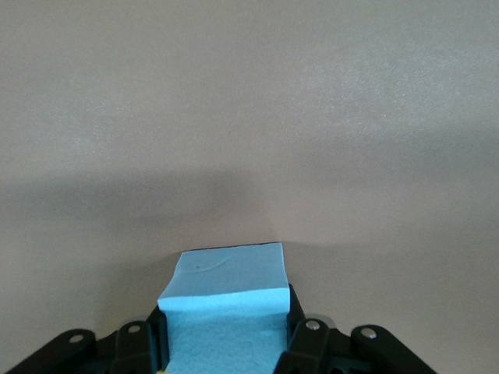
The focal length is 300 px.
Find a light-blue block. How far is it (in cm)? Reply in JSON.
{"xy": [224, 301], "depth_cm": 12.3}
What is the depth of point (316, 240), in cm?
18.4
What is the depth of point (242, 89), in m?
0.172
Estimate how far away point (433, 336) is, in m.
0.194
